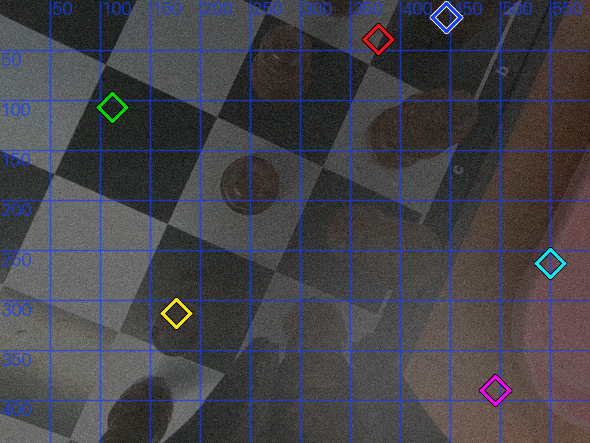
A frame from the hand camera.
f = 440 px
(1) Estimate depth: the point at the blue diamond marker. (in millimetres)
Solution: About 115mm.
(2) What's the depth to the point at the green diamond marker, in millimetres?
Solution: About 116mm.
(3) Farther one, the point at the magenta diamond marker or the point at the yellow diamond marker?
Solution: The point at the magenta diamond marker.
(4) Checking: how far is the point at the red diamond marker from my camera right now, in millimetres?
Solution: About 120mm.
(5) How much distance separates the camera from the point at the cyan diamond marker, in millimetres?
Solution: About 131mm.
